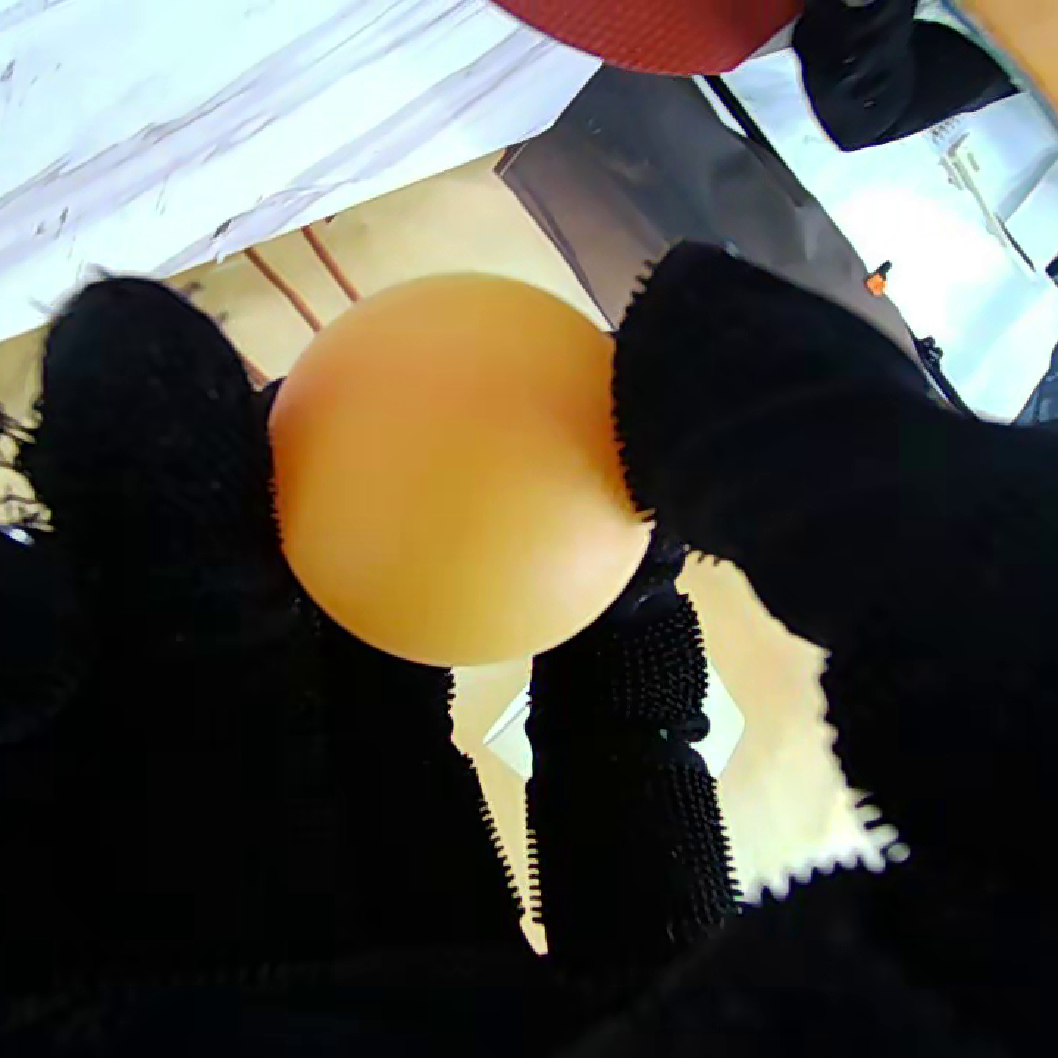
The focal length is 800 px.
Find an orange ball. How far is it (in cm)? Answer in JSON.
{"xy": [465, 534], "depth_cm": 9.0}
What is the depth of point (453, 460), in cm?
8.7
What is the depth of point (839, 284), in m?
1.092
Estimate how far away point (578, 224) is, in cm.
87.6
